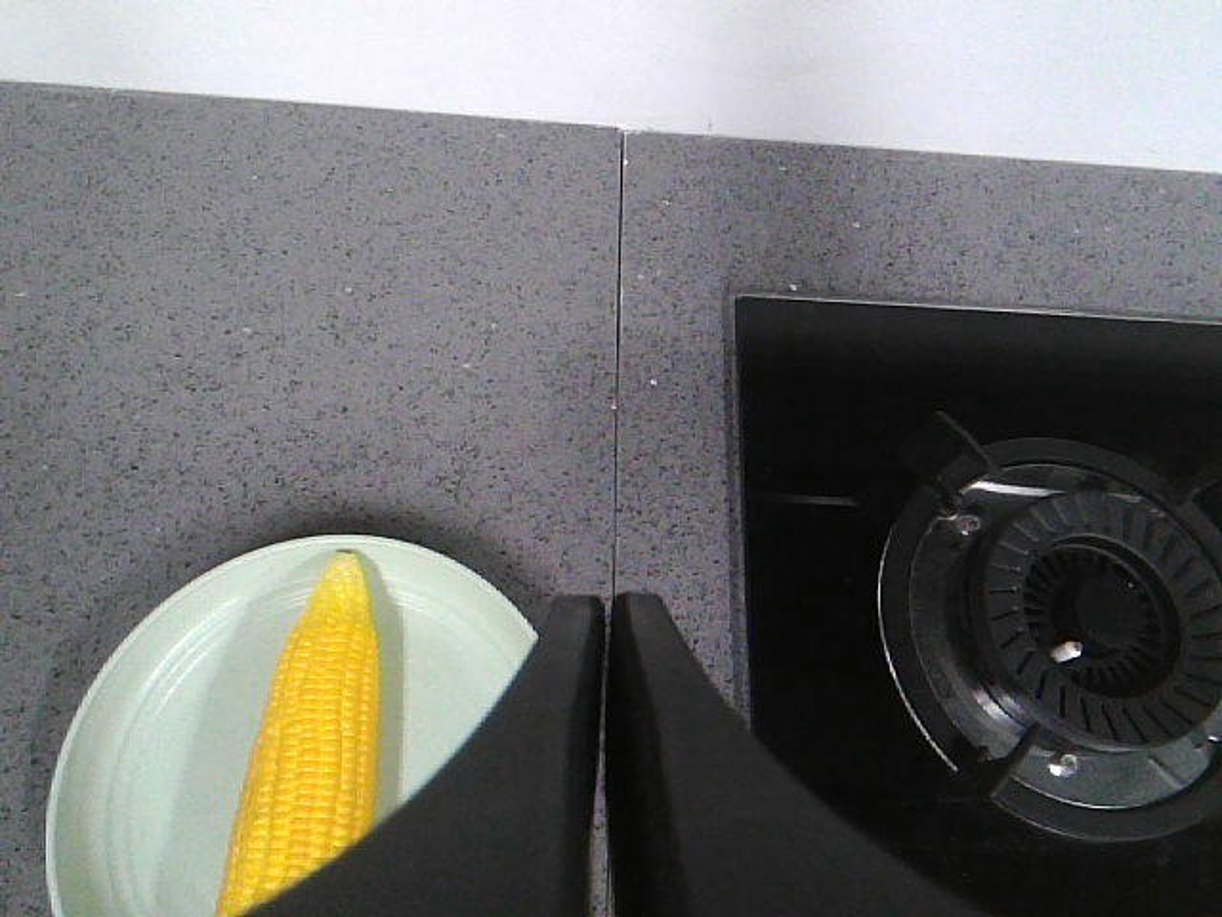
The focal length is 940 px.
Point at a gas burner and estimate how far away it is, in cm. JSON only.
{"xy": [1051, 587], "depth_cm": 40.7}
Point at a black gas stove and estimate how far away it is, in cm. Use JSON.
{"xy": [982, 491], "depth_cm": 43.3}
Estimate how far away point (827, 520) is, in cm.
43.9
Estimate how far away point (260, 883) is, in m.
0.33
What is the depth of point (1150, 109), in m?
0.51
